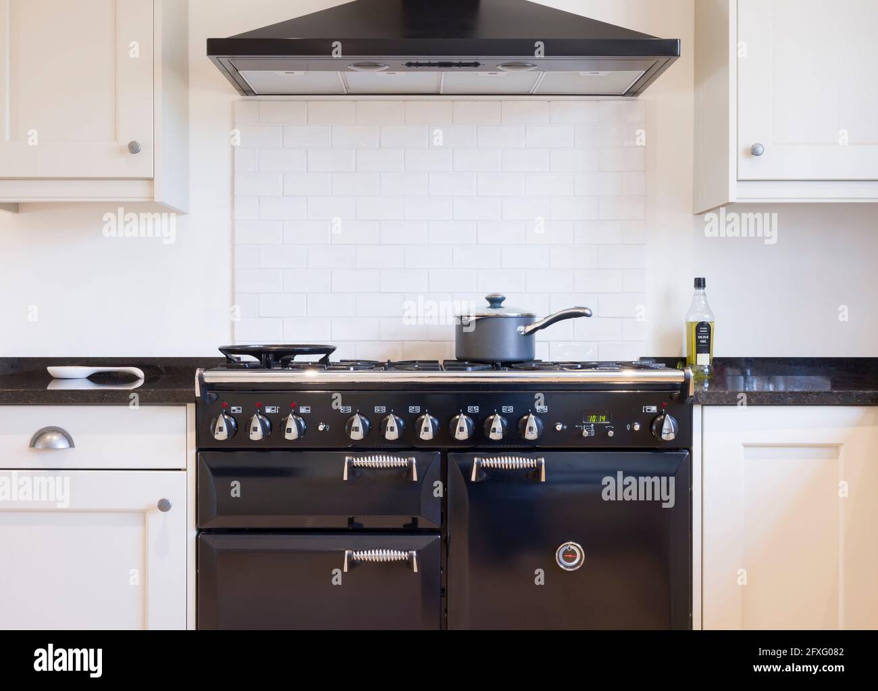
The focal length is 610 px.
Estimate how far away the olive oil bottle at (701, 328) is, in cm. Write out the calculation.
Edge pixels: (699, 277), (699, 379)
Actual size ~ 35.2 cm
Apparent size = 379 - 277 = 102 px
Distance = focal length * actual size / apparent size = 610 * 35.2 / 102 = 210.5 cm
